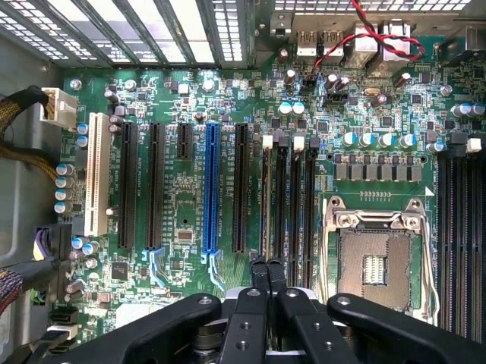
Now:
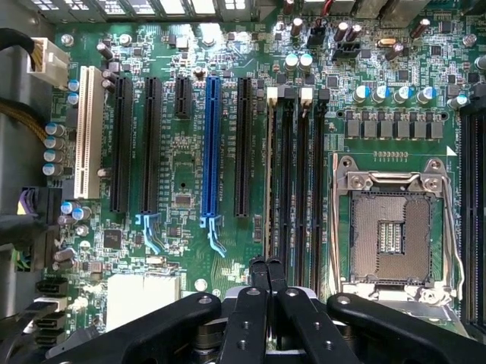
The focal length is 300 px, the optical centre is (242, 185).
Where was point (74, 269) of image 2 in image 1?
[84, 299]
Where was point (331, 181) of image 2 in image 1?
[321, 219]
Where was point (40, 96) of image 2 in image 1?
[50, 138]
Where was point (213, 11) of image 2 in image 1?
[212, 61]
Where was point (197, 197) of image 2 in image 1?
[198, 233]
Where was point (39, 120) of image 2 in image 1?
[50, 162]
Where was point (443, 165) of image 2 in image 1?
[421, 204]
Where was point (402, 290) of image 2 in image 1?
hidden
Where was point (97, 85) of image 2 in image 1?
[105, 130]
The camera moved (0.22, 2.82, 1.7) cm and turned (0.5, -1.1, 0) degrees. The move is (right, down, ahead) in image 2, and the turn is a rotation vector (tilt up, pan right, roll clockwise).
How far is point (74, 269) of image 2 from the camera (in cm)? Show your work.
In image 1: (84, 299)
Lens distortion: small
Without the rotation = (84, 299) rotated by (-0.5, 1.1, 0) degrees = (91, 301)
Disparity in y = 301 - 269 = 32 px
Pixels from centre = 301 - 185 = 116 px
Depth = (focal length * move down - pixels from centre * move ahead) / disparity = (300 * 2.82 - 116 * 1.7) / 32 = (846 - 197.2) / 32 = 648.8 / 32 = 20.3 cm
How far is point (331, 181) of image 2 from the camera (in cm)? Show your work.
In image 1: (321, 219)
Lens distortion: small
Without the rotation = (321, 219) rotated by (-0.5, 1.1, 0) degrees = (327, 222)
Disparity in y = 222 - 181 = 41 px
Pixels from centre = 222 - 185 = 37 px
Depth = (focal length * move down - pixels from centre * move ahead) / disparity = (300 * 2.82 - 37 * 1.7) / 41 = (846 - 62.9) / 41 = 783.1 / 41 = 19.1 cm
